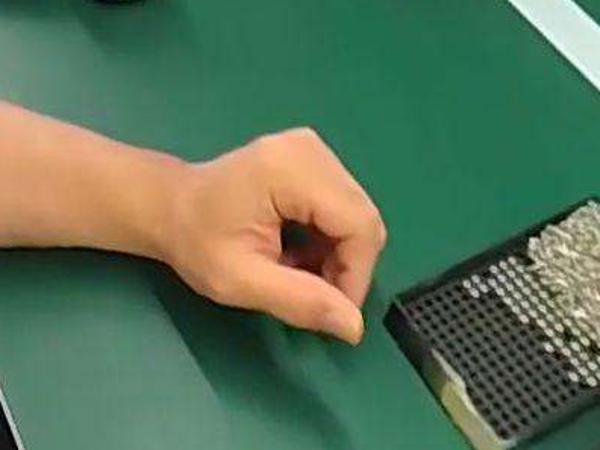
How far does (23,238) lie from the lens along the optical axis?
0.465 m

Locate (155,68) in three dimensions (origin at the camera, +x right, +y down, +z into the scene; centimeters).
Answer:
(-9.9, -10.6, 63.9)

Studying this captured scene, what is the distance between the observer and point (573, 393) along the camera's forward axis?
459mm

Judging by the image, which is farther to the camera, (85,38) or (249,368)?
(85,38)

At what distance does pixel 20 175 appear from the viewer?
434 millimetres

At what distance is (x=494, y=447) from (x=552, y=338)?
6.8 centimetres

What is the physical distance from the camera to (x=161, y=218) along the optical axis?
0.442 meters

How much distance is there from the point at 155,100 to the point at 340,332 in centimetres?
30.5

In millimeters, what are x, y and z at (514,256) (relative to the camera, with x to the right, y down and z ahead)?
(112, 17, 505)

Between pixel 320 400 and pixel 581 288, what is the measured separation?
0.143m

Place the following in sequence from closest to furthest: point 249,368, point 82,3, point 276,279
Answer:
point 276,279
point 249,368
point 82,3

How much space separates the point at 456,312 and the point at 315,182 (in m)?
0.108

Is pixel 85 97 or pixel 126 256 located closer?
pixel 126 256

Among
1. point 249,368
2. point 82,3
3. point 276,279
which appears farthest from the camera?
point 82,3

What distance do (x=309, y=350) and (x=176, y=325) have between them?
0.220 feet

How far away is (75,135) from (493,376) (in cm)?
23.5

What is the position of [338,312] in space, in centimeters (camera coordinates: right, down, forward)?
(1.6, 3.7, 39.8)

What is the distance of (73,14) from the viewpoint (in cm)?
61.5

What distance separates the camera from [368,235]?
427 millimetres

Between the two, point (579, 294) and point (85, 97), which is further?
point (85, 97)

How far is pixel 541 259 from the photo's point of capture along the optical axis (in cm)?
49.9

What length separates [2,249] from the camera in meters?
0.473

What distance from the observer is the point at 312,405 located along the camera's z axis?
46.6 cm
